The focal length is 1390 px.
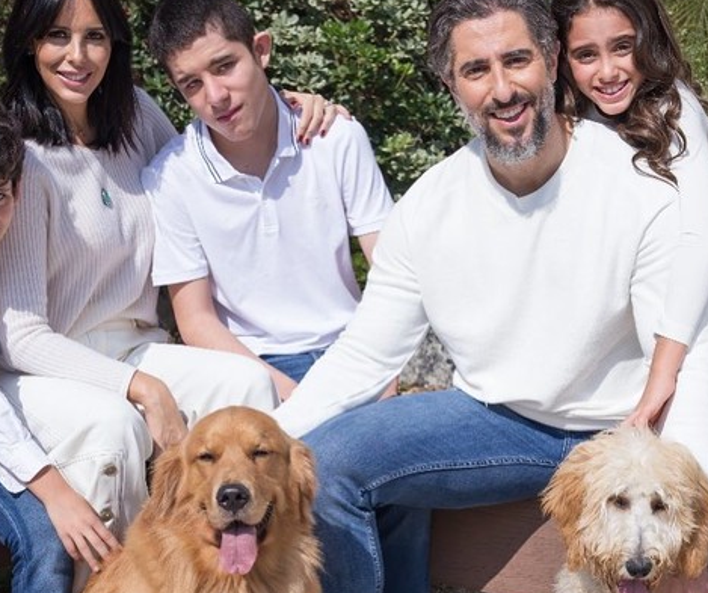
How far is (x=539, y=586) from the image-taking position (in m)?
3.92

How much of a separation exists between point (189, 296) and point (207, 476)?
1.23 m

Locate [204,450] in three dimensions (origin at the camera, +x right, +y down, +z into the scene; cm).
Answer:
(-36, 37, 335)

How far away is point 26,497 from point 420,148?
3.55 meters

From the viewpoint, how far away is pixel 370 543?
364cm

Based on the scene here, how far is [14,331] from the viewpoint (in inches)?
156

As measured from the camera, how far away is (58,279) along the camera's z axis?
419cm

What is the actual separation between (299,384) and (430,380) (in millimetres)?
3284

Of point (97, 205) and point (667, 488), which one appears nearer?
point (667, 488)

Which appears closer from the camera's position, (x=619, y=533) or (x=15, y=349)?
(x=619, y=533)

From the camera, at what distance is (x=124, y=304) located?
4344 mm

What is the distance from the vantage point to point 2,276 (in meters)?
4.00

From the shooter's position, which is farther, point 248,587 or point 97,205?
point 97,205

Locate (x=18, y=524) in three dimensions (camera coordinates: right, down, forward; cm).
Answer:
(-89, 60, 366)

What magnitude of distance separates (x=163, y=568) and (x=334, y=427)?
2.04ft

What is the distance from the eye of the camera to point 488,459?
3.70 m

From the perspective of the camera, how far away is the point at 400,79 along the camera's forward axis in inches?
260

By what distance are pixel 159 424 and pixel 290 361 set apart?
0.67 metres

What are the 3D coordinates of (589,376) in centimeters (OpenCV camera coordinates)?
(62, 21, 367)

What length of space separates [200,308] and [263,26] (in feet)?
8.79

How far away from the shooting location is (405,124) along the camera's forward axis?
6.85 metres
